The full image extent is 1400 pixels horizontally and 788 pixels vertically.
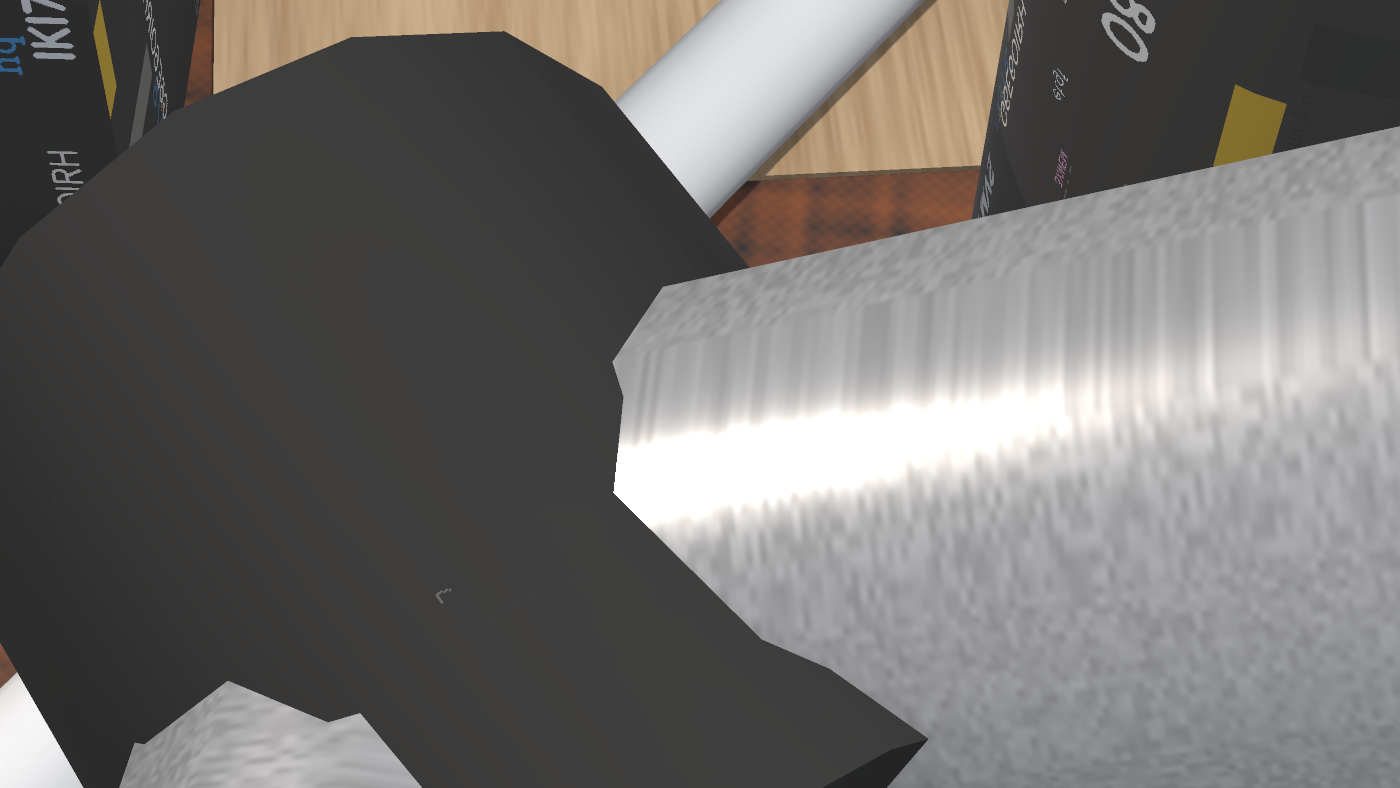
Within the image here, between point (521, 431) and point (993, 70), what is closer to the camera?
point (521, 431)

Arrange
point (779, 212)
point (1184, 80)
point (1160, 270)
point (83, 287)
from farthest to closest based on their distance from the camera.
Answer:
point (779, 212), point (1184, 80), point (83, 287), point (1160, 270)

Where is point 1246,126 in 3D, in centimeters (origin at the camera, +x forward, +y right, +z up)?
(35.2, 6.7, 3.3)

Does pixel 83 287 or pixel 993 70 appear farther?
pixel 993 70

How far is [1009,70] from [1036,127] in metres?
0.012

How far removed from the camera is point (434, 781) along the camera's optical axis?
0.248m

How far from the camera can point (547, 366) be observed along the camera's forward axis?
10.50 inches

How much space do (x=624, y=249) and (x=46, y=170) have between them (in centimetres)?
18.7

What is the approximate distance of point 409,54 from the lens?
29.2 cm

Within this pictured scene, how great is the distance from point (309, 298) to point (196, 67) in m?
0.249

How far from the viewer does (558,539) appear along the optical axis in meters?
0.255

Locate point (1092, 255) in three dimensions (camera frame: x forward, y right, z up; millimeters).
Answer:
(251, 34, 12)

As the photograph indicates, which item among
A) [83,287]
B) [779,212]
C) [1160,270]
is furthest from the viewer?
[779,212]

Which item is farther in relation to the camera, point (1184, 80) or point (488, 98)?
point (1184, 80)

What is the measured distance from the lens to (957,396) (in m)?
0.247

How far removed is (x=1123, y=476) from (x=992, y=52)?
28.6cm

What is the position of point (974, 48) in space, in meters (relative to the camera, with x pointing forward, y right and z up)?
(0.516, 0.049, 0.062)

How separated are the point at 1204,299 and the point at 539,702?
2.60 inches

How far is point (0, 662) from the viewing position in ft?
1.431

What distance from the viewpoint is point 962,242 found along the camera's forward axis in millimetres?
264

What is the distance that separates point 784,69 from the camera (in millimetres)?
482

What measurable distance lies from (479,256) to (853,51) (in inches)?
9.03

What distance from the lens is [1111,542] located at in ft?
0.780
